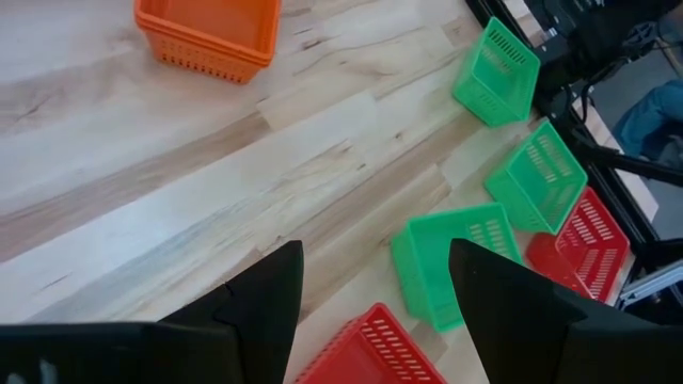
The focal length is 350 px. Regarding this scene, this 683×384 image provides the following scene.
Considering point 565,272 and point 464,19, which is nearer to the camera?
point 565,272

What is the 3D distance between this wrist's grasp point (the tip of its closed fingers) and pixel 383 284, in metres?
0.283

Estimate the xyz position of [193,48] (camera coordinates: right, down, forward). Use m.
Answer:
(-0.134, -0.130, 0.304)

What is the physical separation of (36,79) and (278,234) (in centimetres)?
24.1

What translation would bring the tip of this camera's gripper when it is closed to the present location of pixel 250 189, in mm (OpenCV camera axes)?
(-104, -25, 232)

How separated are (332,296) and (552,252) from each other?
0.315 meters

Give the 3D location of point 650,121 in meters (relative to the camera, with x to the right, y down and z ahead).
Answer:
(1.971, -0.482, 2.205)

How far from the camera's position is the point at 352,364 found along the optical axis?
33.5 centimetres

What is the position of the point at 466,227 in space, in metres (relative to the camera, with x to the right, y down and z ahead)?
(0.155, 0.041, 0.438)

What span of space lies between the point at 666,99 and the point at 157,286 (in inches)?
114.85

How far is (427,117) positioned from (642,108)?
8.369 feet

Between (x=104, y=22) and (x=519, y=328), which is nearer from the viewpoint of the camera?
(x=519, y=328)

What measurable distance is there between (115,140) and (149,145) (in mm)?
27

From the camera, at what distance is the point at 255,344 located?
66 millimetres

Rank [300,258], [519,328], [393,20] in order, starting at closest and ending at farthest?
[519,328], [300,258], [393,20]

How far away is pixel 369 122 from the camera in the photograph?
0.439 metres

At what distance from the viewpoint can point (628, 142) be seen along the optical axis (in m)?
2.282

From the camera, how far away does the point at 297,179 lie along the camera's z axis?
1.207ft

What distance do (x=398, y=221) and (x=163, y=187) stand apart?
25.3 centimetres

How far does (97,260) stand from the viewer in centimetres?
26.9

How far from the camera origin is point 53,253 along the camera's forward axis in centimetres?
25.8

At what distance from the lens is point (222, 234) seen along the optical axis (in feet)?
1.043

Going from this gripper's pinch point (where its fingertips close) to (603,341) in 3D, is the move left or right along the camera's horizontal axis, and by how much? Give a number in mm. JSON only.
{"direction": "right", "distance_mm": 28}

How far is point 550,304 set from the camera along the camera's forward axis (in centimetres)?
6.3

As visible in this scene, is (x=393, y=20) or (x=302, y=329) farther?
(x=393, y=20)

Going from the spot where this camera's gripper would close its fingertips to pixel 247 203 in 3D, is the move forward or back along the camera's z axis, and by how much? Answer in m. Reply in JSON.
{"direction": "forward", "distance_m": 0.227}

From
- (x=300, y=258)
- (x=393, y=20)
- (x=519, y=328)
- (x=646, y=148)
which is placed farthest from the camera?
(x=646, y=148)
